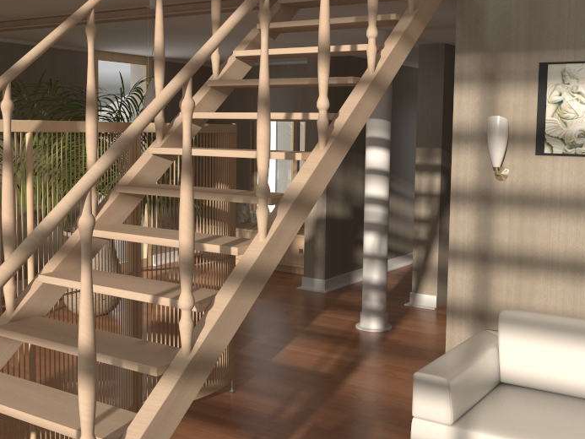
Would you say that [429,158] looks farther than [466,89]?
Yes

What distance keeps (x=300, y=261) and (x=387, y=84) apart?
4.87 m

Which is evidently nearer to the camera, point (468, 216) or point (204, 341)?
point (204, 341)

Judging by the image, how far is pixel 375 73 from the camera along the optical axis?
342 centimetres

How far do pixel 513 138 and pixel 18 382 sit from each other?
8.99 feet

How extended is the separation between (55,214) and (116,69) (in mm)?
6429

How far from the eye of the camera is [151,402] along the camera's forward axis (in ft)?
7.92

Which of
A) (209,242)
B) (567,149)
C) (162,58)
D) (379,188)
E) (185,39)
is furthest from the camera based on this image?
(185,39)

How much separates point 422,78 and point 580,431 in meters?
4.21

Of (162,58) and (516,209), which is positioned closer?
(162,58)

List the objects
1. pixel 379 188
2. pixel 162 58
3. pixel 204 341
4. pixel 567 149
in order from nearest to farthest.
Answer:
pixel 204 341
pixel 162 58
pixel 567 149
pixel 379 188

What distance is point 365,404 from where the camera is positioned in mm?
4472

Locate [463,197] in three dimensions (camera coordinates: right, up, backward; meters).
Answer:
(0.97, 0.12, -4.24)

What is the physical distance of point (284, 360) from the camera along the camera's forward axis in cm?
531

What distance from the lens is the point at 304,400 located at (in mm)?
4532

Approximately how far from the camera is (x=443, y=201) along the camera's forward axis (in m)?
6.80

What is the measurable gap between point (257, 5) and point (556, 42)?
6.22ft

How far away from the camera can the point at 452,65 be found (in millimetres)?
6748

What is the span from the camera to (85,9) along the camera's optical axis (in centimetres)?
318

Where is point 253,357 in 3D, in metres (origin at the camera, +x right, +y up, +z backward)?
(-0.27, -0.98, -5.36)

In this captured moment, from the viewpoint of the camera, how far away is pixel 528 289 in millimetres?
4080

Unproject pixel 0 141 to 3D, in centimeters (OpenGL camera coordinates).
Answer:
(-271, 73, -699)

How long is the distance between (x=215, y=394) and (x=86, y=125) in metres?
2.05
